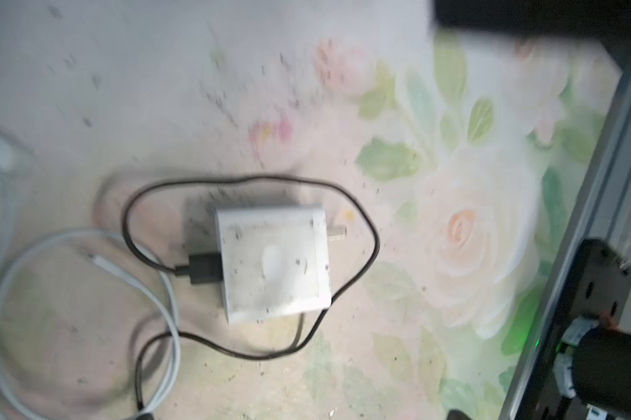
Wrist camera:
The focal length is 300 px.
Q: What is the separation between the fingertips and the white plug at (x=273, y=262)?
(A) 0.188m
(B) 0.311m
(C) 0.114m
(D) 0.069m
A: (D)
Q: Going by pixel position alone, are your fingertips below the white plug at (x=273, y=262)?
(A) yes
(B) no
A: (A)
